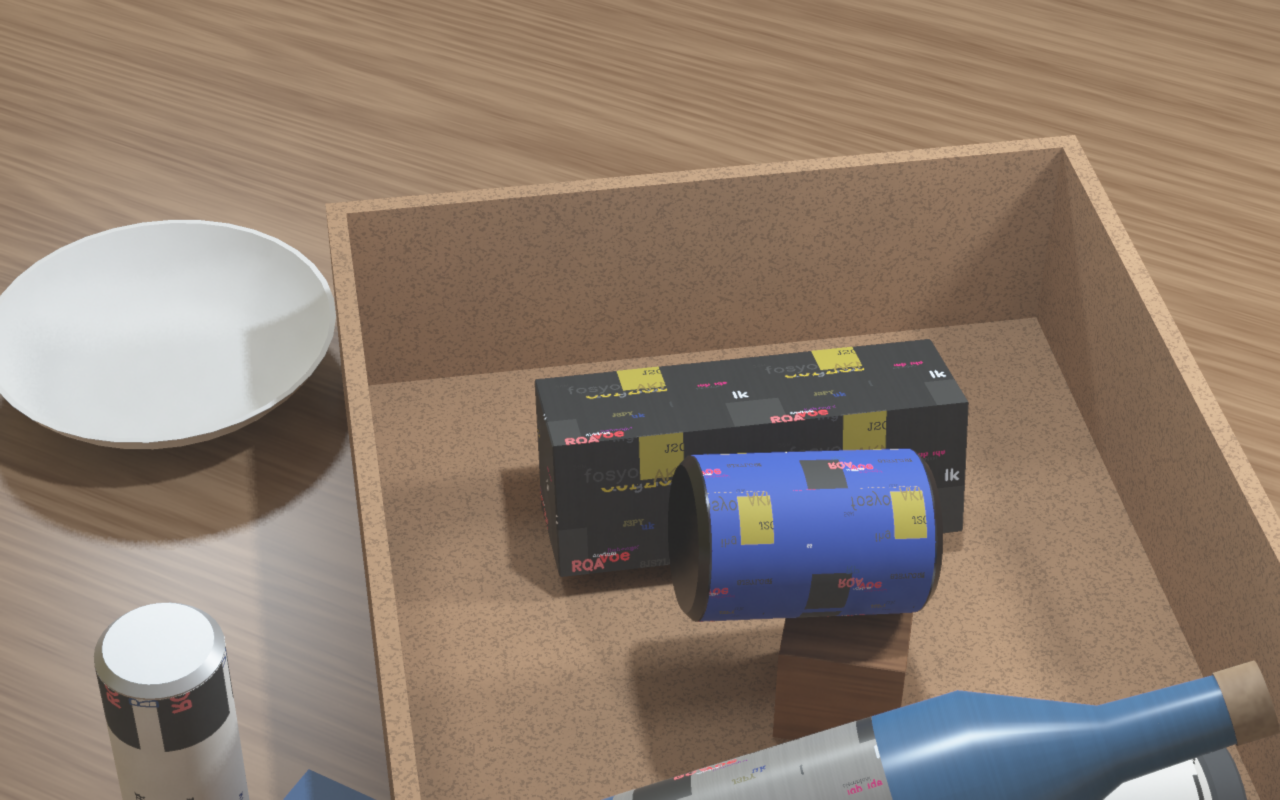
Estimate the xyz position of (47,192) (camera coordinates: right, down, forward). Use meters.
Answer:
(-0.356, -0.125, 1.419)

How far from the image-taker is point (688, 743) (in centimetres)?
109.8

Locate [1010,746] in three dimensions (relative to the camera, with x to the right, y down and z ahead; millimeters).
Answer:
(144, 135, 919)

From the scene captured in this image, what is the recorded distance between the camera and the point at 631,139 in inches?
57.76

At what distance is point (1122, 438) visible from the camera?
1212 millimetres

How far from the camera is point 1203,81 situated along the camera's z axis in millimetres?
1522

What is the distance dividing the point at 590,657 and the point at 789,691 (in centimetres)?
11.0

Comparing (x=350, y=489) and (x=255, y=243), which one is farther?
(x=255, y=243)

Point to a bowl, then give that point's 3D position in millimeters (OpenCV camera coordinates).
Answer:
(162,333), at (-266, -37, 1315)

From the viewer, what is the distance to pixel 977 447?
1.253m

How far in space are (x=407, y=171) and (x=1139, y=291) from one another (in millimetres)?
482

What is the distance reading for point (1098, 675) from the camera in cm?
113.2

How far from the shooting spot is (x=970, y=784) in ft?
2.991

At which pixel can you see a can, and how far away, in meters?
(804, 534), 1.024 meters

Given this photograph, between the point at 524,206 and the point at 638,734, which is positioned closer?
the point at 638,734

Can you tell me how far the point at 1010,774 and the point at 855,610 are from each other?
15.3 cm

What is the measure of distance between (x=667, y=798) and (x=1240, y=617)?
300 mm

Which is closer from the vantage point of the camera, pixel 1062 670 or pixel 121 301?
pixel 1062 670

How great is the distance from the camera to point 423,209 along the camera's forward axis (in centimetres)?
121.4
